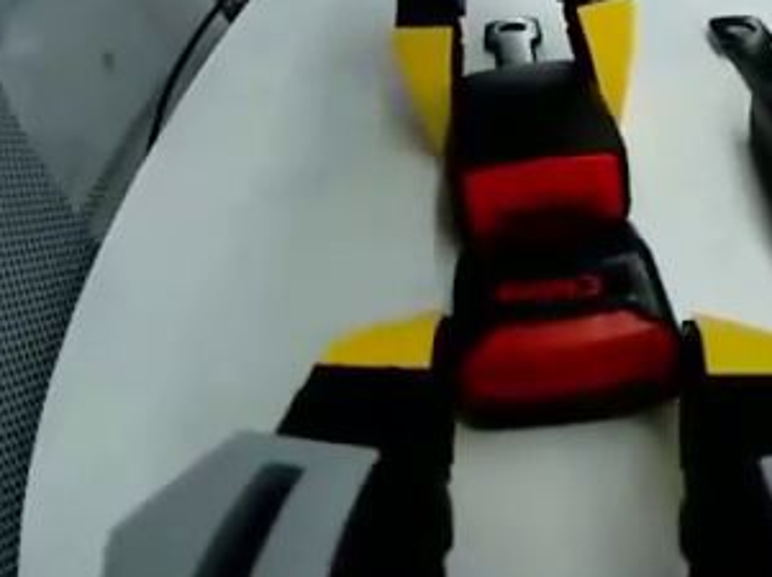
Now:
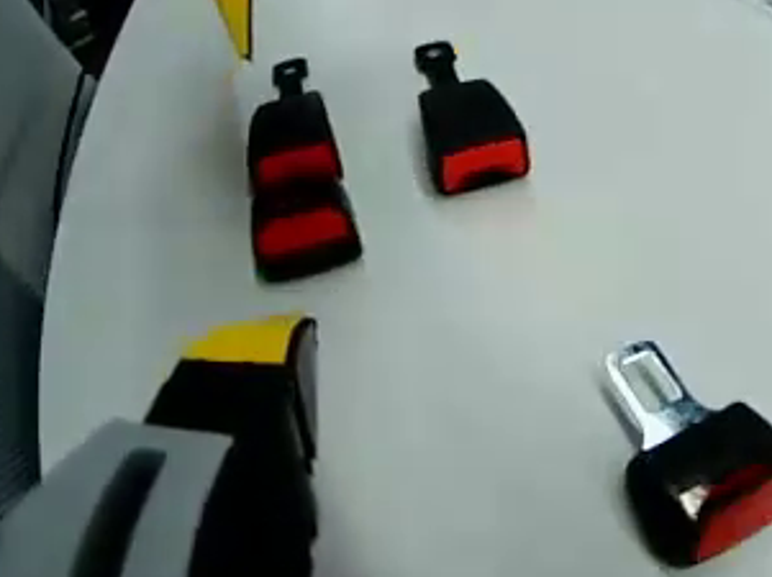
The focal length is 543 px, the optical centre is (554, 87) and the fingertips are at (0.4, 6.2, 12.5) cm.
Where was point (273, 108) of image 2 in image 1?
[486, 79]
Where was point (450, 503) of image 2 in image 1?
out of view
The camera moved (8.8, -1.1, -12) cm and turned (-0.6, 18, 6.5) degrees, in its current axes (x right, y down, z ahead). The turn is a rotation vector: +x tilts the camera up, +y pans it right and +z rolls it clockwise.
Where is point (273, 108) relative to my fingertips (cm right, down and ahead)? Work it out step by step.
In image 1: (486, 79)
Lens distortion: too large to triangulate
Depth by eye ≈ 28.0 cm
Right of the camera ≈ -16.0 cm
Down from the camera ≈ 1.2 cm
Offset = (right, down, depth) − fingertips = (-16.0, 1.2, 28.0) − (0.4, 6.2, 12.5) = (-16.4, -5.0, 15.5) cm
Between the fingers? no
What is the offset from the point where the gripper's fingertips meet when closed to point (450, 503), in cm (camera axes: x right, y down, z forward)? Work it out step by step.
In image 1: out of view, so can't triangulate
Depth by eye ≈ 14.3 cm
Right of the camera ≈ -3.6 cm
Down from the camera ≈ 14.3 cm
Offset = (right, down, depth) − fingertips = (-3.6, 14.3, 14.3) − (0.4, 6.2, 12.5) = (-4.0, 8.1, 1.8) cm
Between the fingers? no
